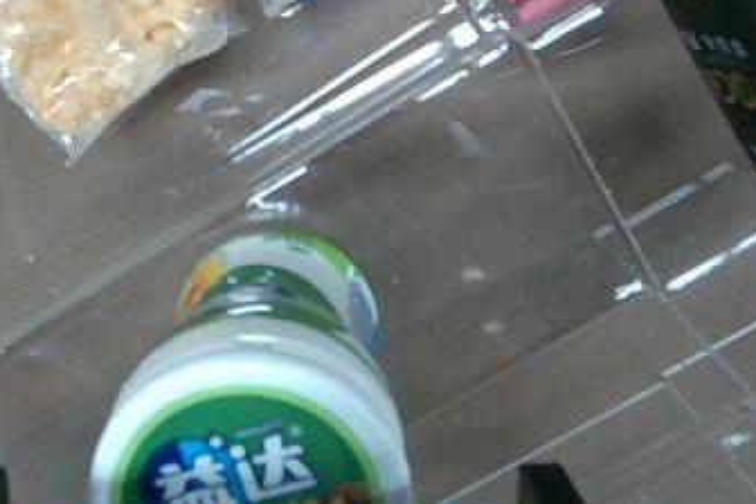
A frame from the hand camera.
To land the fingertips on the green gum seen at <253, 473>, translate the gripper 0 centimeters to the left, 1 centimeter up and 1 centimeter back.
